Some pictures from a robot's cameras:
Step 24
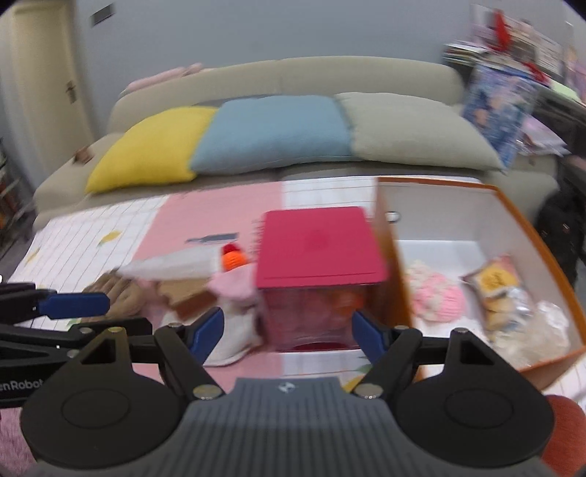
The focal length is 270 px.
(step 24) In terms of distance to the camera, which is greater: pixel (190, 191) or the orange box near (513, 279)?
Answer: pixel (190, 191)
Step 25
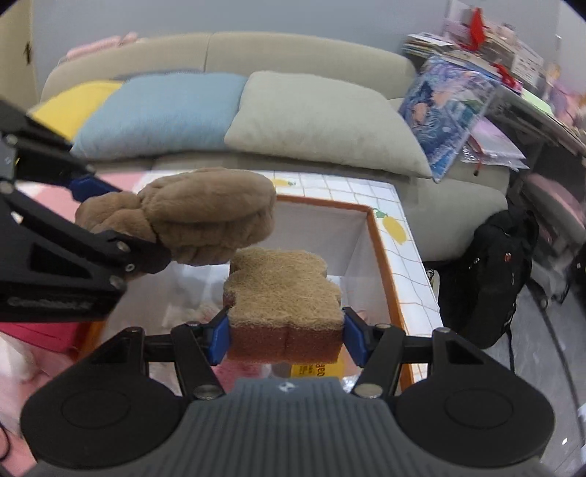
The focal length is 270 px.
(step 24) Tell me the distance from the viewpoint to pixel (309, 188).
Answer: 0.584 meters
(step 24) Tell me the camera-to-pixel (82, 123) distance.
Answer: 2.115 meters
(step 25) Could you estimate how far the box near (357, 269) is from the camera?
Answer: 0.292 meters
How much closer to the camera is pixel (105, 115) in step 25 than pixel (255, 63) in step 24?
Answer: 0.631 meters
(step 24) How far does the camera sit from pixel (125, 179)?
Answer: 0.677 meters
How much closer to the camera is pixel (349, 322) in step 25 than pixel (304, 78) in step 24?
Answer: 0.990 meters
